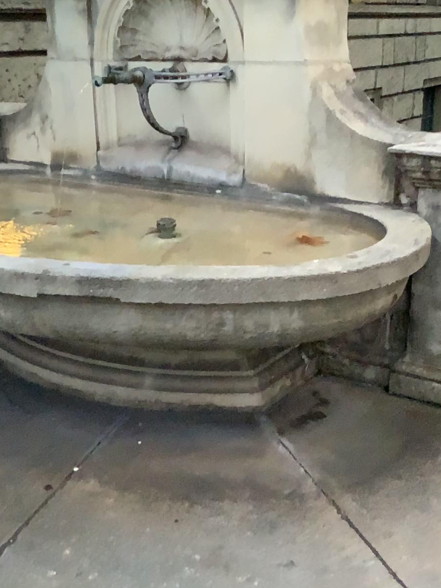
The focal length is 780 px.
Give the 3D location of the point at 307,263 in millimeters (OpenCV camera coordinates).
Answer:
(279, -96, 2507)

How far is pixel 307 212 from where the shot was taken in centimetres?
347

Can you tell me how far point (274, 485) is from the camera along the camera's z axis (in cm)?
272

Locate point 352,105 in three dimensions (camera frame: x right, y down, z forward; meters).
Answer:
(0.56, -0.80, 3.33)

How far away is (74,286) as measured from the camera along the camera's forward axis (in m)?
2.52

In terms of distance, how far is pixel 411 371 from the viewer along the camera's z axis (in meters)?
3.30

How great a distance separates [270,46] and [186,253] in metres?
1.00

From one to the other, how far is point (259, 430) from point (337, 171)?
1.14m

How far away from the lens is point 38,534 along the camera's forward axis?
2.47 m

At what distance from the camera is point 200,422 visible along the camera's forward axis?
3.14 metres

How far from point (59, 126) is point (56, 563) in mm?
2548

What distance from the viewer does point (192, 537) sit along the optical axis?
2444 millimetres

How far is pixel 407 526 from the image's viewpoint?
2.48m

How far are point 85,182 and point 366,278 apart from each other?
2074mm

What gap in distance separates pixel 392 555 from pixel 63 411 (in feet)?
4.88

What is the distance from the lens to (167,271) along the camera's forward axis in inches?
98.2

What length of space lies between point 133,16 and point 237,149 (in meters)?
0.88

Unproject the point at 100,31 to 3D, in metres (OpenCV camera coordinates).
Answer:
(-0.59, -1.30, 3.87)
